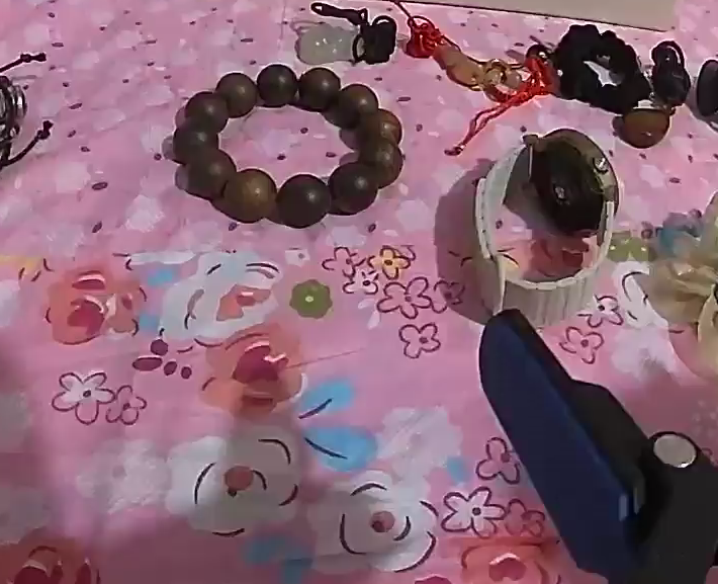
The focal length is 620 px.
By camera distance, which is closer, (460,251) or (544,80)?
(460,251)

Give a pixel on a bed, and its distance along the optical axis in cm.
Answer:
(120, 512), 15.7 cm

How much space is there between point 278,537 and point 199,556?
2.1cm

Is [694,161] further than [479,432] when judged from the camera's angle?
Yes

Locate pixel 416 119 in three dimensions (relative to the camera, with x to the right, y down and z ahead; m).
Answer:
(0.027, -0.076, 0.276)

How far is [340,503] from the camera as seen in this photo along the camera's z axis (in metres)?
0.17

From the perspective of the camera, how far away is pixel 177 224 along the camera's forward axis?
224mm

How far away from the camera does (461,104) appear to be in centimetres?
28.8

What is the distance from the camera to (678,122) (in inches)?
11.91

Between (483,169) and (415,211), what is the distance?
0.04 meters

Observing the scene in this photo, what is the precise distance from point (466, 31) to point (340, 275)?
0.20 metres

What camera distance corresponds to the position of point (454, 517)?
0.17m

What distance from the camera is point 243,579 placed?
0.15 meters

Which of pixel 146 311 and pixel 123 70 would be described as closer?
pixel 146 311

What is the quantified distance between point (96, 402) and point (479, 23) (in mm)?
295

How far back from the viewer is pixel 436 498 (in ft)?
0.56

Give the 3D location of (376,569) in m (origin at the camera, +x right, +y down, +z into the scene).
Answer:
(0.008, 0.075, 0.158)

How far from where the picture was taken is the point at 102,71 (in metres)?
0.28
